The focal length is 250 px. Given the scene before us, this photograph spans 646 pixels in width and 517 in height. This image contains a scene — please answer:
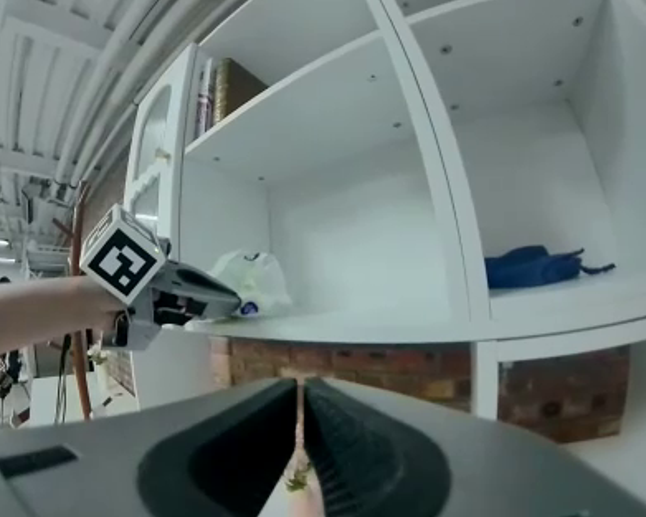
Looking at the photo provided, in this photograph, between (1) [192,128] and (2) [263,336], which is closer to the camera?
(2) [263,336]

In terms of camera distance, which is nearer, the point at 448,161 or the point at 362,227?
the point at 448,161

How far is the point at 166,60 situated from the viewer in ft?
3.082

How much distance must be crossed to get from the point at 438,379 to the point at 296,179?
52.9 cm

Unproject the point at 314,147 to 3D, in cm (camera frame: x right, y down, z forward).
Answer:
(-1.3, -21.1, 45.1)

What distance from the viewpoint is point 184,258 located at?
0.386 metres

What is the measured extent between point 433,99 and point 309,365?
0.592m

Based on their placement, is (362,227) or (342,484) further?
(362,227)

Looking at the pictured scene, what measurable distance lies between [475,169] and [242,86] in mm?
487

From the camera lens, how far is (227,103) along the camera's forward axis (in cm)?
41.6

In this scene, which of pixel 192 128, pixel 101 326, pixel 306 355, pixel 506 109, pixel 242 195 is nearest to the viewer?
pixel 101 326

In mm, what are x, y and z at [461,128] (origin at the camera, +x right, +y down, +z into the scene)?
(248, -227, 386)

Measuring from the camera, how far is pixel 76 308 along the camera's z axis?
21.0 cm

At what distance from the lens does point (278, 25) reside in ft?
1.404

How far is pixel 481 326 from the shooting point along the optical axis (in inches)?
6.76

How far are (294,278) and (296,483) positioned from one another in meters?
0.418

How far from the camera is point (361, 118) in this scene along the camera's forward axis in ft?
1.231

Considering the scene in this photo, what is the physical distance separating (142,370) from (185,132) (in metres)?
0.573

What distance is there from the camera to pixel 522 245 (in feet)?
1.113

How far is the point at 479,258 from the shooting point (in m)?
0.178

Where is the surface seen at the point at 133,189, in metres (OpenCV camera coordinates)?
(-0.463, -0.172, 0.499)

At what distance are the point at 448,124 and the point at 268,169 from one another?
40.0 cm

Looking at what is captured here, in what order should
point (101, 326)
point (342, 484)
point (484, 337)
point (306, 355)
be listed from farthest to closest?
point (306, 355) → point (101, 326) → point (484, 337) → point (342, 484)
